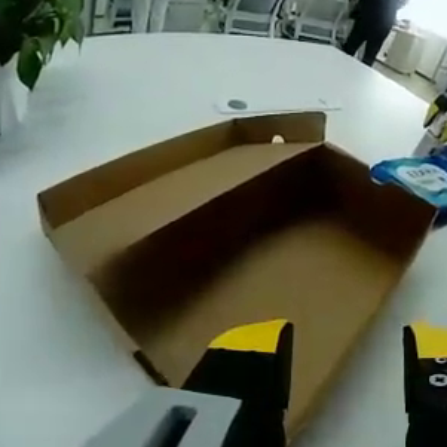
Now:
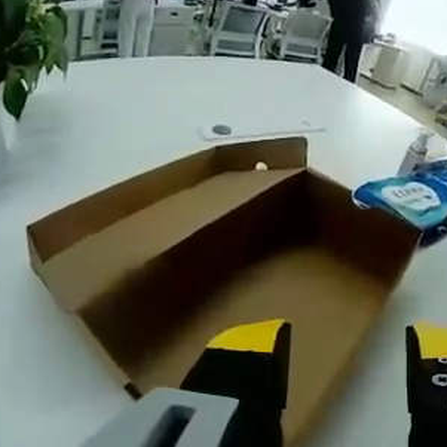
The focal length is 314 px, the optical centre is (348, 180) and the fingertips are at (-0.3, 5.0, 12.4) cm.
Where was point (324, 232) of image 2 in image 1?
[342, 203]
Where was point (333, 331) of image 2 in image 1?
[343, 309]
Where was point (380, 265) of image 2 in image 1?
[394, 241]
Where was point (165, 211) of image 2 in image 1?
[180, 180]
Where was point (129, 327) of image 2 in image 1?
[141, 293]
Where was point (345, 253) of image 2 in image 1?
[359, 228]
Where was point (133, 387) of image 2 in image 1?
[142, 355]
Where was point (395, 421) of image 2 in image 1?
[395, 412]
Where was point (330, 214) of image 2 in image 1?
[347, 188]
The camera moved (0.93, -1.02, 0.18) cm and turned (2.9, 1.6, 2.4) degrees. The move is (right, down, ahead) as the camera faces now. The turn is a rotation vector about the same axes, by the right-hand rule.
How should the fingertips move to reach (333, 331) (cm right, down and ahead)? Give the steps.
In image 1: (343, 309)
Lens distortion: too large to triangulate
Depth by eye ≈ 28.5 cm
Right of the camera ≈ -1.5 cm
Down from the camera ≈ 15.0 cm
Offset = (right, down, depth) - fingertips = (-1.5, 15.0, 28.5) - (-0.3, 5.0, 12.4) = (-1.2, 10.0, 16.1) cm
Would closing now pinch that exact spot? no
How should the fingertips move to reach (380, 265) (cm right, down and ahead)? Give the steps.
In image 1: (394, 241)
Lens distortion: small
Without the rotation = (394, 241) rotated by (-2.9, -1.6, -2.4) degrees = (388, 256)
Shift in y = 256 - 265 = -9 px, too small to triangulate
Depth by eye ≈ 35.8 cm
Right of the camera ≈ 3.8 cm
Down from the camera ≈ 9.9 cm
Offset = (right, down, depth) - fingertips = (3.8, 9.9, 35.8) - (-0.3, 5.0, 12.4) = (4.1, 4.9, 23.4) cm
Would closing now pinch that exact spot? no
